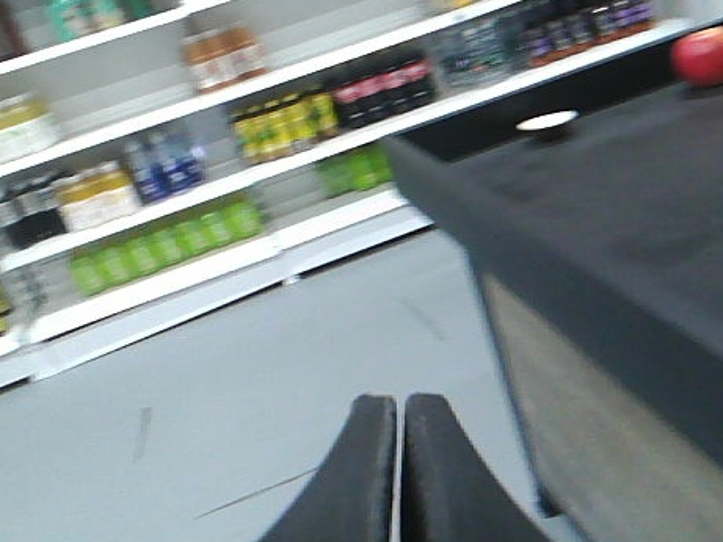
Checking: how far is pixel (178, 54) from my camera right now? Measured from the camera, pixel (178, 54) is 2.95 meters away.
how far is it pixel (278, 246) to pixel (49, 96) A string stretched from pixel (278, 246) to pixel (49, 96) would measure 0.99 meters.
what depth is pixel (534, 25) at Seen from the camera, pixel (534, 25) lies at a depth of 2.98 meters.
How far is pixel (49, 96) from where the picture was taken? Pixel (49, 96) has a depth from the camera of 2.89 meters.
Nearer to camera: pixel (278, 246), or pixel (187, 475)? Of pixel (187, 475) and pixel (278, 246), the one nearer the lens is pixel (187, 475).
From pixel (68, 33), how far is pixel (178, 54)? Taking depth into account, pixel (68, 33) and pixel (178, 54) are 0.46 meters apart.
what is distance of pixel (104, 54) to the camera The distance from the camera to pixel (104, 54) is 2.89 meters.
